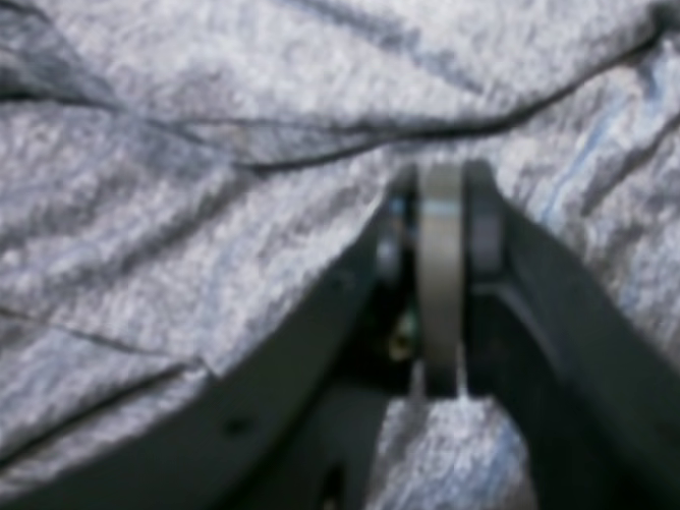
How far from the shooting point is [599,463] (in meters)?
0.06

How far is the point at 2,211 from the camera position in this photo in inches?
7.19

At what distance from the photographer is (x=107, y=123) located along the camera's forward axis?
0.18 m

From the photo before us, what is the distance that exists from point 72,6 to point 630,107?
0.555 ft

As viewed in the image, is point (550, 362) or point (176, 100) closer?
point (550, 362)

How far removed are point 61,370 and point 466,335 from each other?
0.12m

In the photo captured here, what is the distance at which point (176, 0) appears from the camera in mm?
182

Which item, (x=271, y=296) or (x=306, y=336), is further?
(x=271, y=296)

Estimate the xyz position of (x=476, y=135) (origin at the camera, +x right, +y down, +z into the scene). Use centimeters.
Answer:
(4.2, -3.7, 16.7)

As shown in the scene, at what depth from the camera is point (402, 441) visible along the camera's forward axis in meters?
0.17

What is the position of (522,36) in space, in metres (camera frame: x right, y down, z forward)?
(0.054, -0.066, 0.158)

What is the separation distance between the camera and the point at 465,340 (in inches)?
3.68

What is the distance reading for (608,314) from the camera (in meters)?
0.07

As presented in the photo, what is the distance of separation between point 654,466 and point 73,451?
0.16 metres

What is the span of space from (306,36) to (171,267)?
0.08 m

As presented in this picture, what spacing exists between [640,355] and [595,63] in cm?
12.2

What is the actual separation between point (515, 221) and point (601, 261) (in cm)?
8.3

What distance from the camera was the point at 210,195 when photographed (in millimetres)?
177

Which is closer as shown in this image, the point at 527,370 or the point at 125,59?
the point at 527,370

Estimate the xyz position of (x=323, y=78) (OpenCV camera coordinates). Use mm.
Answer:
(-4, -53, 169)

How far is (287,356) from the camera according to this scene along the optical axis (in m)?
0.07
